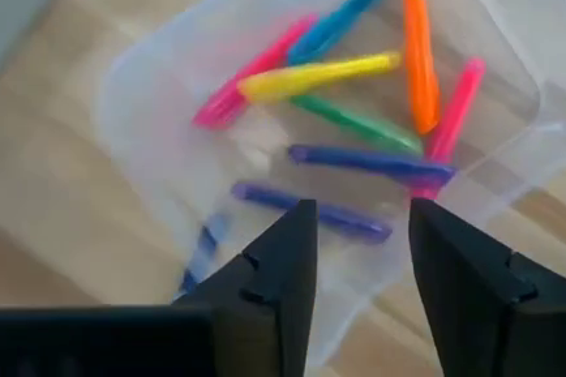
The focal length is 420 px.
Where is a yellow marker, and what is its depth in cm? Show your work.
Position in the image: (286, 82)
Edge pixels: (242, 93), (397, 54)
Apparent size = √((397 − 242)² + (93 − 54)²) = 160 px
Real size ≈ 8.3 cm
Distance = focal length × real size / apparent size = 420 × 8.3 / 160 = 21.8 cm
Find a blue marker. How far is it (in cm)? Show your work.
Position in the image: (421, 174)
Edge pixels: (290, 147), (450, 179)
Apparent size = √((450 − 290)² + (179 − 147)²) = 163 px
Real size ≈ 8.6 cm
Distance = focal length × real size / apparent size = 420 × 8.6 / 163 = 22.2 cm
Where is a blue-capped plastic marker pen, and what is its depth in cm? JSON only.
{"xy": [333, 26], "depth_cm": 21.9}
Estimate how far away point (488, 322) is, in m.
0.06
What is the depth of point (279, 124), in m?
0.23
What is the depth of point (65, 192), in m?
0.23
